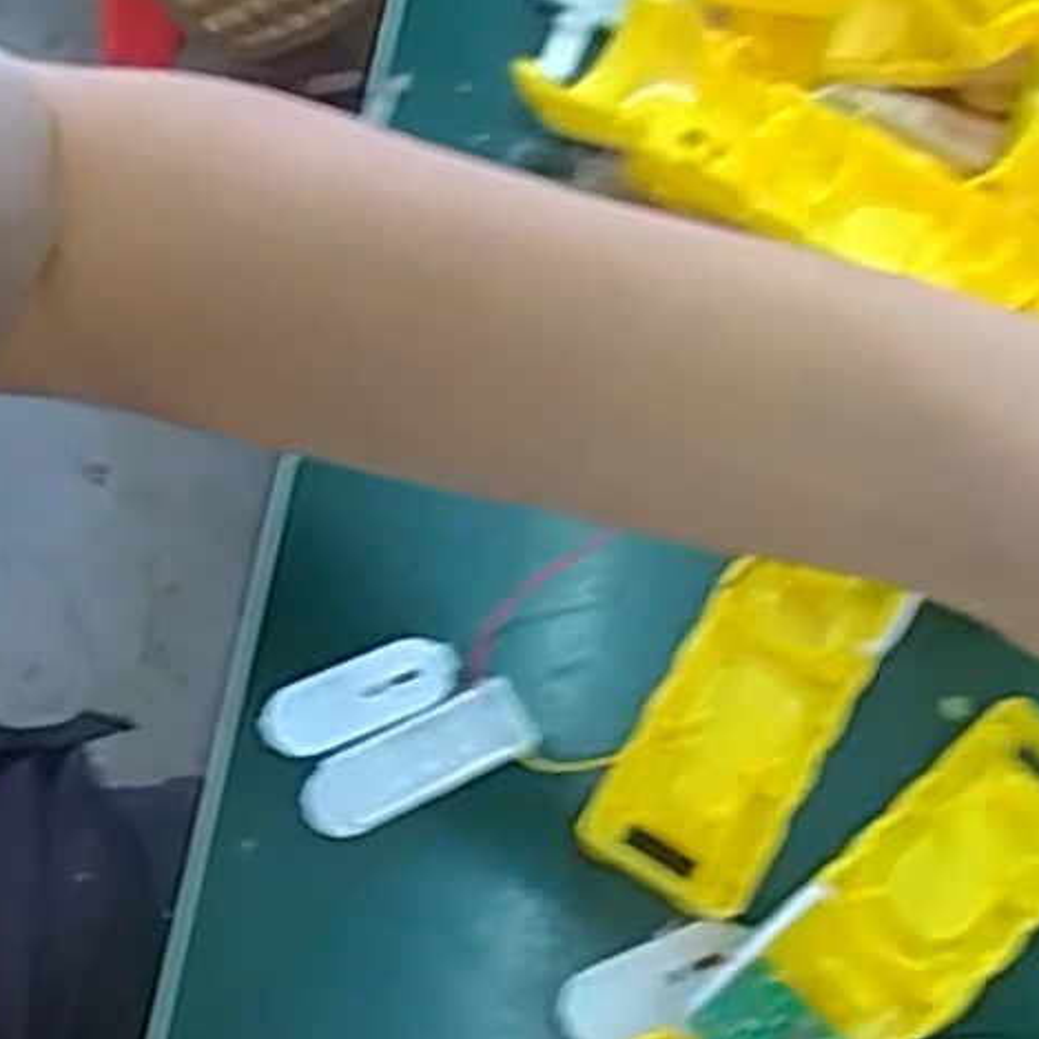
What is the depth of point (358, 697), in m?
0.386
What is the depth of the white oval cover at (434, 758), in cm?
38.0
